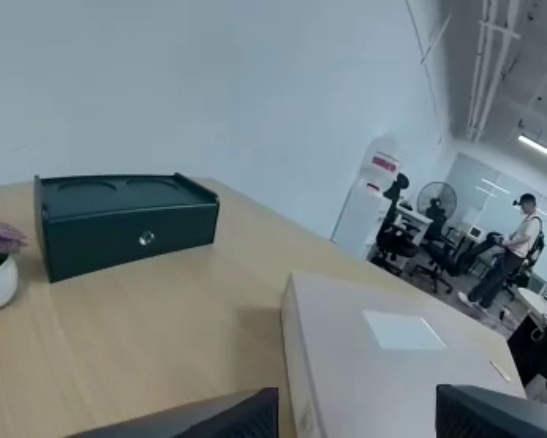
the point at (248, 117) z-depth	0.922 m
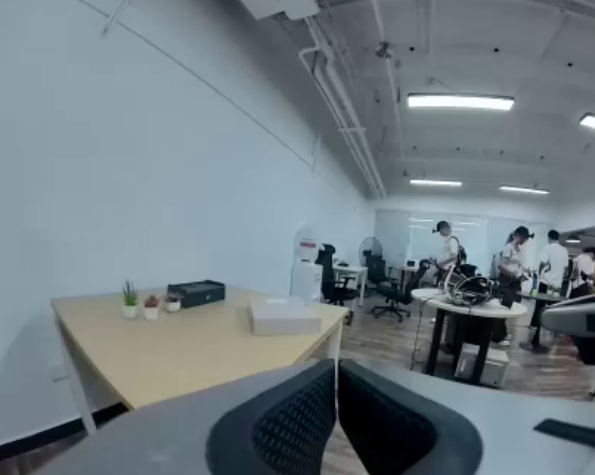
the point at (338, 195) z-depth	3.992 m
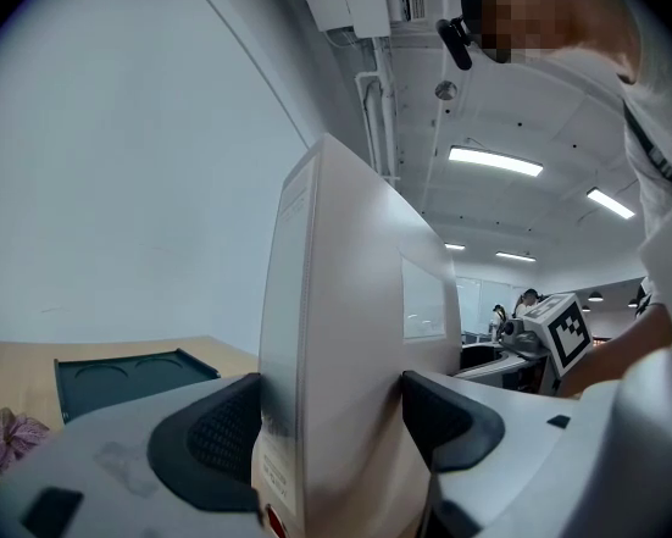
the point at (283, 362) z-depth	0.085 m
